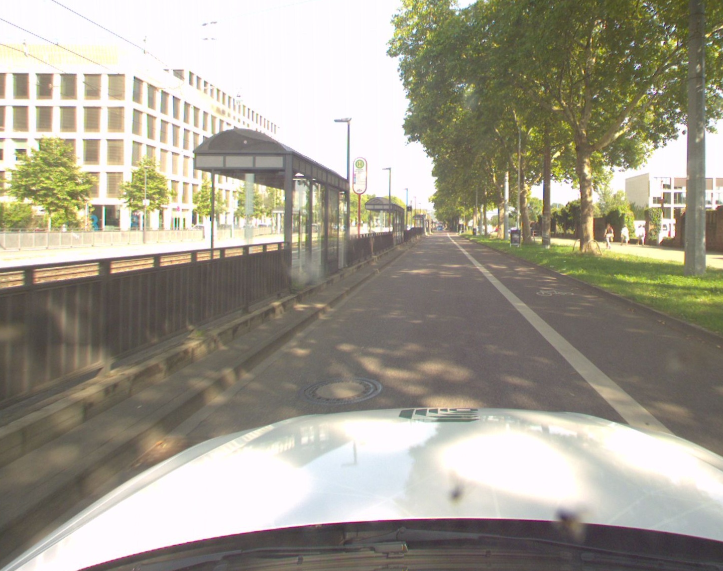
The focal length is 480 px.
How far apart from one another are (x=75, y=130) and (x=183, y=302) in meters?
63.9

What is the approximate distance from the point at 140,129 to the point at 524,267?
57.0m

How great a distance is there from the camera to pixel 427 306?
9.28 metres

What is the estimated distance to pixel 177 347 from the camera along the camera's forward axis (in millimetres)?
5315

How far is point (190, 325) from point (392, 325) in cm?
312

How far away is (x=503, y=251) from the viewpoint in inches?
1017

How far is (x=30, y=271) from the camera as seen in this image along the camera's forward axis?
17.7m

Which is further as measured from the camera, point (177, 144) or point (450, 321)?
point (177, 144)

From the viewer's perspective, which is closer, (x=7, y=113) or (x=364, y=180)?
(x=364, y=180)

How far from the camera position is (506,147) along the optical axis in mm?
34905

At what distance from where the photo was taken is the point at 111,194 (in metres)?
59.2

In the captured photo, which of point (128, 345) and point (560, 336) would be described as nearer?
point (128, 345)

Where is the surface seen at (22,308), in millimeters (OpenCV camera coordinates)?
(-4497, 253, 7398)

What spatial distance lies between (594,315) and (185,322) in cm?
598

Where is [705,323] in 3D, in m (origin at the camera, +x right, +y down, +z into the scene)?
(4.75, 0.54, 6.15)

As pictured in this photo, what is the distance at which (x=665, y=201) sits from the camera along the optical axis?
31.9 m

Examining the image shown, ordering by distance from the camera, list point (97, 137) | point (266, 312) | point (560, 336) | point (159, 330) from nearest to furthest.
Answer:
point (159, 330), point (560, 336), point (266, 312), point (97, 137)

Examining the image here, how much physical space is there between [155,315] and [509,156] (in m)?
34.4

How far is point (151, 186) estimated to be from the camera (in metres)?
49.9

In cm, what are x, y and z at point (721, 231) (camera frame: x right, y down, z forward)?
(1967, -277, 2361)

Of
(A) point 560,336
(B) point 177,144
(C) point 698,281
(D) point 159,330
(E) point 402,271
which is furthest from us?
(B) point 177,144

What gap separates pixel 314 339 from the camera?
6974 mm

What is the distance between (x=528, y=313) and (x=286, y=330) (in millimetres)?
3923
